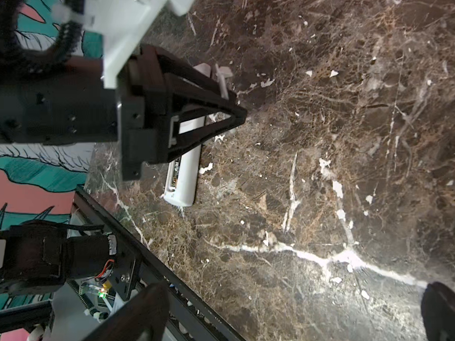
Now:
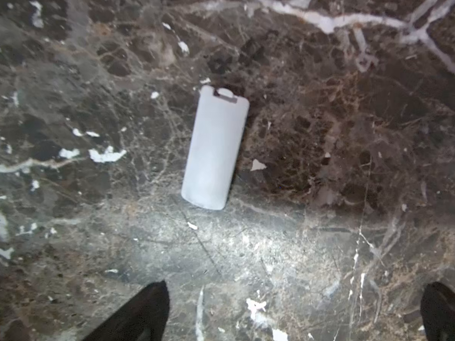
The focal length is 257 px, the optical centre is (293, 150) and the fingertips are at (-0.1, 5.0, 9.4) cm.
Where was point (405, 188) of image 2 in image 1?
[429, 68]
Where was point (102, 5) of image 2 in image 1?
[277, 17]
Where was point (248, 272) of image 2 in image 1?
[322, 140]
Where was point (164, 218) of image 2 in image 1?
[284, 111]
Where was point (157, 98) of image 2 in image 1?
[291, 50]
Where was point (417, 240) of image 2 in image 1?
[441, 106]
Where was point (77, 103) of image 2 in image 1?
[260, 61]
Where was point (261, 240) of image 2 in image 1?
[331, 118]
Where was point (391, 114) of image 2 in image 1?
[417, 22]
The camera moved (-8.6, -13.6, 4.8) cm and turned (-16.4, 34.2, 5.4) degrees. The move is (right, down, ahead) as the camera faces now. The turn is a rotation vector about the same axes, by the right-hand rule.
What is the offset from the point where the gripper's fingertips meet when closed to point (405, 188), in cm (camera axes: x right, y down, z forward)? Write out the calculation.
Same point in image 1: (429, 68)
Lens distortion: small
Without the rotation = (429, 68) rotated by (16.4, -34.2, -5.4) degrees = (258, -16)
Parallax in y = -16 − 188 = -204 px
Pixels from centre = -16 − 150 = -166 px
Depth = (focal length × move down − pixels from centre × move ahead) / parallax = (257 × (-13.6) − (-166) × 4.8) / (-204) = (-3495.2 − (-796.8)) / (-204) = -2698.4 / (-204) = 13.2 cm
Right of the camera ≈ 5.8 cm
Down from the camera ≈ 1.8 cm
From the fingertips = (right, down, depth) − fingertips = (5.8, 1.8, 13.2) − (-0.1, 5.0, 9.4) = (5.9, -3.2, 3.8) cm
Would closing now pinch that exact spot? no
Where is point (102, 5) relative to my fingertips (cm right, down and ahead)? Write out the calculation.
Same point in image 1: (277, 17)
Lens distortion: small
Without the rotation = (277, 17) rotated by (16.4, -34.2, -5.4) degrees = (29, -157)
Parallax in y = -157 − 5 = -162 px
Pixels from centre = -157 − 150 = -307 px
Depth = (focal length × move down − pixels from centre × move ahead) / parallax = (257 × (-13.6) − (-307) × 4.8) / (-162) = (-3495.2 − (-1473.6)) / (-162) = -2021.6 / (-162) = 12.5 cm
Right of the camera ≈ -9.3 cm
Down from the camera ≈ -6.7 cm
From the fingertips = (right, down, depth) − fingertips = (-9.3, -6.7, 12.5) − (-0.1, 5.0, 9.4) = (-9.2, -11.7, 3.1) cm
Would closing now pinch that exact spot? no
